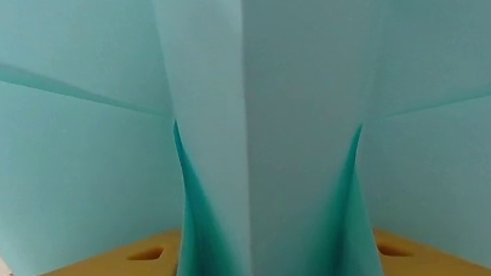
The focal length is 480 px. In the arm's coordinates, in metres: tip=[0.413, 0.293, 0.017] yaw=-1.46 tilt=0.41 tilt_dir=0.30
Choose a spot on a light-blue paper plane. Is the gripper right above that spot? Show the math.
Light-blue paper plane: pixel (266, 7)
Where the gripper would land: (269, 252)
Gap right in the picture ≈ 0.001 m
Gap up in the picture ≈ 0.046 m
Picture right, in the arm's axes = (cos(yaw), sin(yaw)) = (cos(-1.46), sin(-1.46)) = (0.111, -0.994)
Picture up, in the arm's axes = (-sin(yaw), cos(yaw)) = (0.994, 0.111)
Move = gap right · picture right + gap up · picture up = 0.001 · (0.111, -0.994) + 0.046 · (0.994, 0.111) = (0.046, 0.004) m
Goal = tip + move = (0.413, 0.293) + (0.046, 0.004) = (0.459, 0.297) m
Length of the move = √(0.046² + 0.004²) = 0.046 m
Lined up (within 0.02 m)? 0.046 ≥ 0.02, so no
